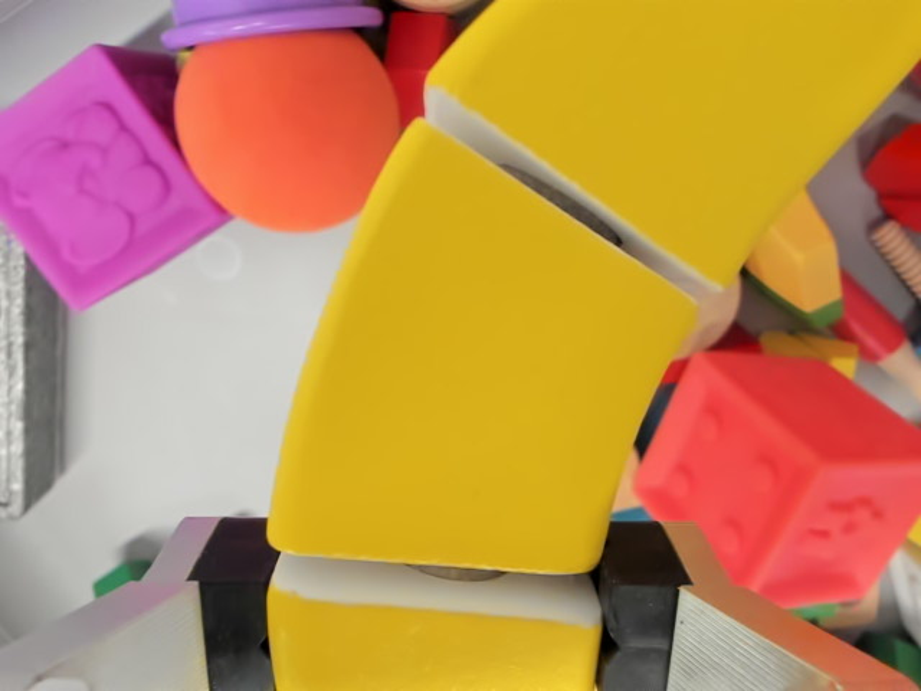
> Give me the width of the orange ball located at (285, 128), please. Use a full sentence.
A gripper closing on the orange ball located at (285, 128) needs an opening of about 5.8 centimeters.
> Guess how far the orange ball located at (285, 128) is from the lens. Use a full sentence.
The orange ball located at (285, 128) lies at roughly 18.0 centimeters from the camera.
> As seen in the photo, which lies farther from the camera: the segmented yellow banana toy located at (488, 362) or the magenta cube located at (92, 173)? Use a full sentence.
Of the segmented yellow banana toy located at (488, 362) and the magenta cube located at (92, 173), the camera is farther from the magenta cube.
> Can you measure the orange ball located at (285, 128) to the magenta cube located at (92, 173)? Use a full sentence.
The vector from the orange ball located at (285, 128) to the magenta cube located at (92, 173) has a length of 6.5 centimeters.
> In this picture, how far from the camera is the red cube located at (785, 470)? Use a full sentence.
From the lens, the red cube located at (785, 470) is about 19.1 centimeters away.
